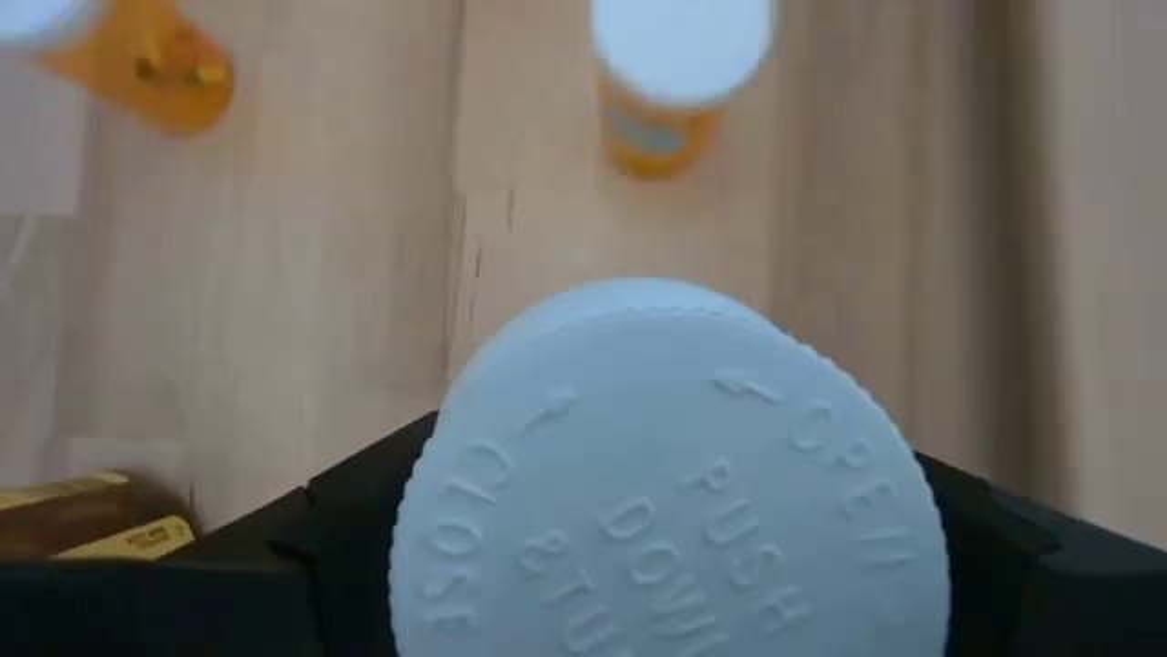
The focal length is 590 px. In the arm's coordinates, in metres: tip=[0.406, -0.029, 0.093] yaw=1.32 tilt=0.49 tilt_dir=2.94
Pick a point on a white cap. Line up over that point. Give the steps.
White cap: pixel (666, 477)
Where the gripper would land: (637, 432)
Gap right in the image ≈ 0.000 m
Gap up in the image ≈ -0.003 m
Image right, in the arm's axes = (cos(yaw), sin(yaw)) = (cos(1.32), sin(1.32)) = (0.248, 0.969)
Image up, in the arm's axes = (-sin(yaw), cos(yaw)) = (-0.969, 0.248)
Move = gap right · image right + gap up · image up = 0.000 · (0.248, 0.969) + (-0.003) · (-0.969, 0.248) = (0.003, -0.001) m
Goal = tip + move = (0.406, -0.029) + (0.003, -0.001) = (0.409, -0.030) m
Length of the move = √(0.003² + (-0.001)²) = 0.003 m
Lined up before the move (within 0.02 m)? 0.003 < 0.02, so yes
